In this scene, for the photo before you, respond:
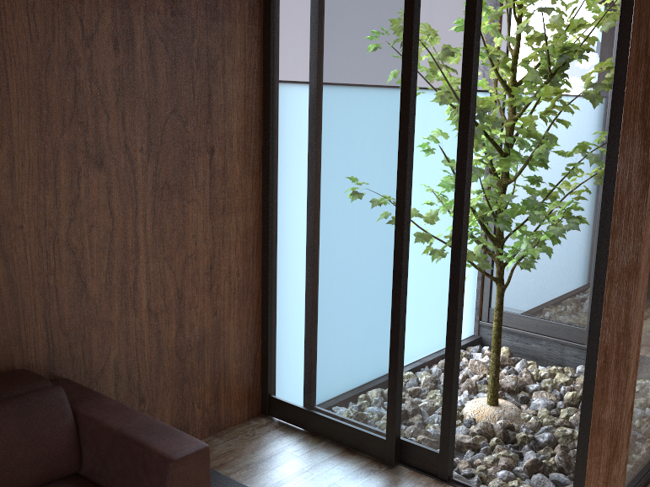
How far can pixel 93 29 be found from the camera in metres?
2.59

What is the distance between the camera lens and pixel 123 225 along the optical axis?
9.17 feet

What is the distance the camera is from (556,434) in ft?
11.9

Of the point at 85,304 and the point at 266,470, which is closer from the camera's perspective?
the point at 85,304

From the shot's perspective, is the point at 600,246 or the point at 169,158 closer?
the point at 600,246

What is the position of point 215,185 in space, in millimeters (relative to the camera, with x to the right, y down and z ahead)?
(-452, -238, 3106)

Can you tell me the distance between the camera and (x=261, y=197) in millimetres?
3318

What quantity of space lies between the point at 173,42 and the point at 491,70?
151 centimetres

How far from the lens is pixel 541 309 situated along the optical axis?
15.7ft

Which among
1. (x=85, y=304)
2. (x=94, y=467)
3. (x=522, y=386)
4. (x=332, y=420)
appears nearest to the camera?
(x=94, y=467)

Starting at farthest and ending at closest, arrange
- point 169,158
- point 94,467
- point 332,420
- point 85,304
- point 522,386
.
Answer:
1. point 522,386
2. point 332,420
3. point 169,158
4. point 85,304
5. point 94,467

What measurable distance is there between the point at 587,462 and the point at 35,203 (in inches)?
80.9

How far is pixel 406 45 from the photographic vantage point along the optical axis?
8.93 ft

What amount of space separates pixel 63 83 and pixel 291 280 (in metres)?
1.26

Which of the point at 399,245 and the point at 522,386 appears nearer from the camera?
the point at 399,245

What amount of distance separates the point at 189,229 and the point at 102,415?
91 centimetres

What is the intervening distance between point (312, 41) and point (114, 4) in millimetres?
790

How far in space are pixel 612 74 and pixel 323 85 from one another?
1.14 meters

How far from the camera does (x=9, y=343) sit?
2526 millimetres

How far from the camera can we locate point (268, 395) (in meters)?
3.47

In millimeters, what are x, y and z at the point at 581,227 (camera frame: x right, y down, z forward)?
(1568, -95, 4528)

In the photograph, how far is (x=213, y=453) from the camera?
123 inches

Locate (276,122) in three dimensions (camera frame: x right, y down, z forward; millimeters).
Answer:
(-206, -519, 3223)
